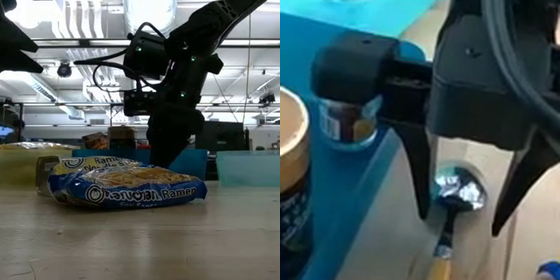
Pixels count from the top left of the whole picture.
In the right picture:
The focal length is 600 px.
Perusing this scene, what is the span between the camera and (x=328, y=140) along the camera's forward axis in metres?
0.414

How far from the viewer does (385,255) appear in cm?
36.4

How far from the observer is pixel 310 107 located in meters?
0.458

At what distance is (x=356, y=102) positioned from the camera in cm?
31.6

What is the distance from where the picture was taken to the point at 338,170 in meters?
0.406

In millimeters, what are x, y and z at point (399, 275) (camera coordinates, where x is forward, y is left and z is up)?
(355, 13, -81)

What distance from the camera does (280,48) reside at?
0.447 meters

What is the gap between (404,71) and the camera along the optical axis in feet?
1.080

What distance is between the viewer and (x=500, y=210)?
35.3 cm

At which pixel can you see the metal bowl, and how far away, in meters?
(457, 187), 0.406 meters

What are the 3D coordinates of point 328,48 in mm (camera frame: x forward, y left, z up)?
(324, 50, 49)
